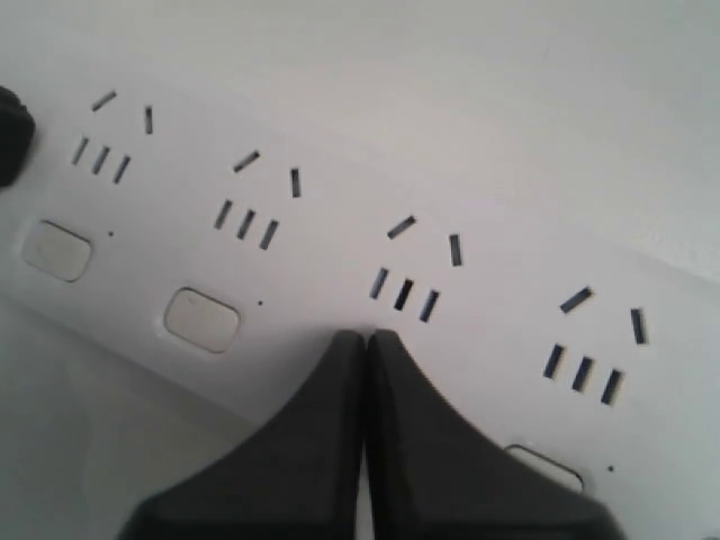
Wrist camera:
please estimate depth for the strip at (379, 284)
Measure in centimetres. 12.6 cm.
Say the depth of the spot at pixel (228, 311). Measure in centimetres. 12.8 cm.
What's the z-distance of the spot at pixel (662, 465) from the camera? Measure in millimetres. 118 mm.
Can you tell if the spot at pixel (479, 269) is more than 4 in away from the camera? Yes.
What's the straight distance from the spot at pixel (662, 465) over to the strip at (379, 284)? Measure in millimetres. 70 mm.
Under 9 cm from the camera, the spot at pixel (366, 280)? No.
